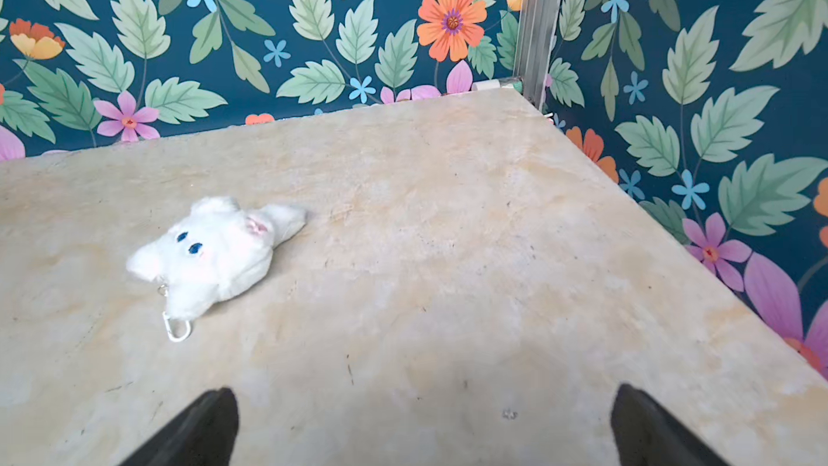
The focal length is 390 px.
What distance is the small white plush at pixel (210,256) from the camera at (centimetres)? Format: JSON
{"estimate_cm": 23.8}
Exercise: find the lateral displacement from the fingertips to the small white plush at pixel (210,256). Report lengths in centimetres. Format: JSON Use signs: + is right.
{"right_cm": -12.5}
